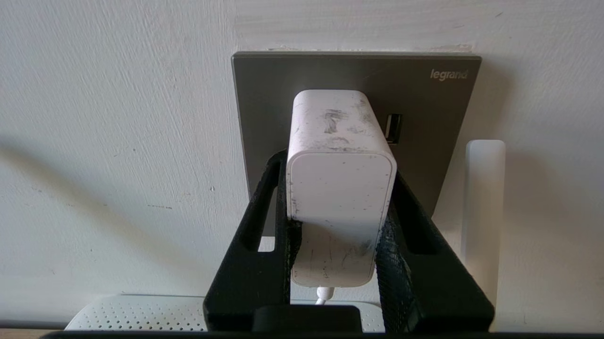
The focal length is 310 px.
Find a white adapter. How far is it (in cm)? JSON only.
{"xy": [340, 172], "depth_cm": 8.8}
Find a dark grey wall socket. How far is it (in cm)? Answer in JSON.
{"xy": [416, 86], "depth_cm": 11.3}
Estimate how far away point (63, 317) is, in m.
0.232
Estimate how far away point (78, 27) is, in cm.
11.8
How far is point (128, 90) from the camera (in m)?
0.130
